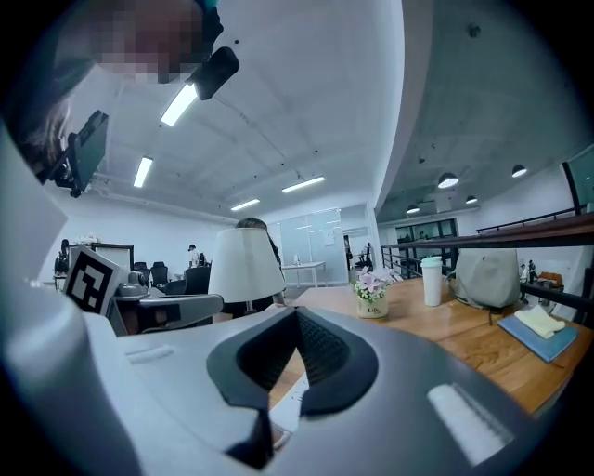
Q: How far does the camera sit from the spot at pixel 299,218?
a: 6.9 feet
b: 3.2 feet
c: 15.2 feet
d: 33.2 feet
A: c
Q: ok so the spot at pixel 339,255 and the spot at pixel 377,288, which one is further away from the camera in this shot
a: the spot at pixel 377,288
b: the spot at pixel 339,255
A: b
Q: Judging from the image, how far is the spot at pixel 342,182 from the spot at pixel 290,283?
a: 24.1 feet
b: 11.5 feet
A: b
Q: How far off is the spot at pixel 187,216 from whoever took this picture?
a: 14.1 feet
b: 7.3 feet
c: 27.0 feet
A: a
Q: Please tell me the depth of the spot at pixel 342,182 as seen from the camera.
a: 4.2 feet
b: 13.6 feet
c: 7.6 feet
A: b
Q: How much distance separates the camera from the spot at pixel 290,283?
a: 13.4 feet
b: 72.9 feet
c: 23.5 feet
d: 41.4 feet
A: a
